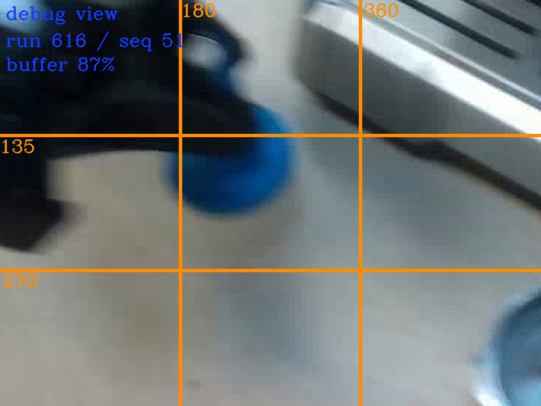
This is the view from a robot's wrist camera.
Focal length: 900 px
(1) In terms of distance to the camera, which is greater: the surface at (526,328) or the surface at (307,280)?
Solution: Between the surface at (526,328) and the surface at (307,280), the more distant from the lens is the surface at (307,280).
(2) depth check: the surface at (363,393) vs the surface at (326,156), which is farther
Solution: Checking the surface at (363,393) against the surface at (326,156), the farther from the camera turns out to be the surface at (326,156).
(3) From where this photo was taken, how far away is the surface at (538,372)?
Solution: In this image, the depth of the surface at (538,372) is roughly 31.3 cm.
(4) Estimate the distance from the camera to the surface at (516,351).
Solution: The camera sees the surface at (516,351) at a depth of 31.5 cm.
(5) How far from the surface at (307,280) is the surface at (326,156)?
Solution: Taking depth into account, the surface at (326,156) and the surface at (307,280) are 6.6 cm apart.
